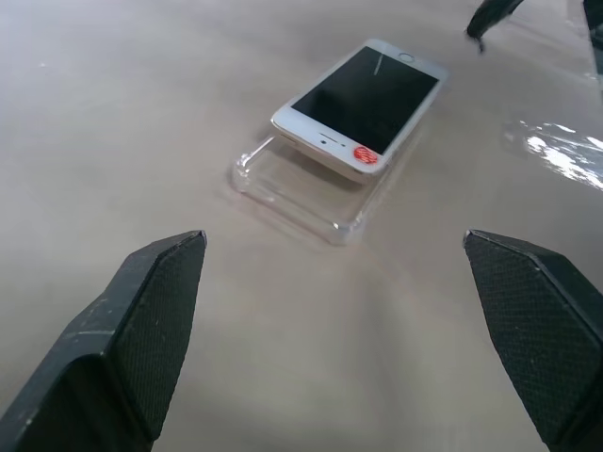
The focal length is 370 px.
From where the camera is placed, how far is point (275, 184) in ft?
0.537

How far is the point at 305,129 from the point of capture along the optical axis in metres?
0.172

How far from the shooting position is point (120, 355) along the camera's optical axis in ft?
0.186

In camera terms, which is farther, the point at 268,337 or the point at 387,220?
the point at 387,220

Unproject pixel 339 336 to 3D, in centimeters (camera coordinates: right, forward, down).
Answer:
(1.2, 12.0, 3.5)

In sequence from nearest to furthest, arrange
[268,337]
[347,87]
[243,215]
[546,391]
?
[546,391], [268,337], [243,215], [347,87]

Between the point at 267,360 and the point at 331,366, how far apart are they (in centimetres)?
2.0

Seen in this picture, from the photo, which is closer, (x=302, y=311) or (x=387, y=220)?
(x=302, y=311)

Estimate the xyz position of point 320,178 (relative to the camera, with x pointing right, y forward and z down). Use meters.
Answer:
(0.009, 0.172, -0.023)

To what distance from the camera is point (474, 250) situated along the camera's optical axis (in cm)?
9.7

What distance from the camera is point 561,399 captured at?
0.208ft

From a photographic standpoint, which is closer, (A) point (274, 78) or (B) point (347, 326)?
(B) point (347, 326)

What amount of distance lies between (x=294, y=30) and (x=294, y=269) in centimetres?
18.7

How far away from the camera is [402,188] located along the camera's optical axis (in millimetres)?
175

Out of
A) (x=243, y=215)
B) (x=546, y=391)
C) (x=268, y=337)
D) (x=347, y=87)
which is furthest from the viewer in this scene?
(x=347, y=87)

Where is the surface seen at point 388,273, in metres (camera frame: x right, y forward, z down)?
(0.033, 0.141, 0.018)

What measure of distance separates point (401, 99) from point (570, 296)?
0.166 m

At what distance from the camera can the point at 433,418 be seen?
0.107 meters

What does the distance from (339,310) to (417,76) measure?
166 millimetres

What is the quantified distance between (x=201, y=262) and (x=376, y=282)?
6.8 centimetres

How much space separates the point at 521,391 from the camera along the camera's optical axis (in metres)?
0.075

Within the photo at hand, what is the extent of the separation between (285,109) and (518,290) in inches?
5.31

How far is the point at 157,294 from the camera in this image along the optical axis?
0.225ft
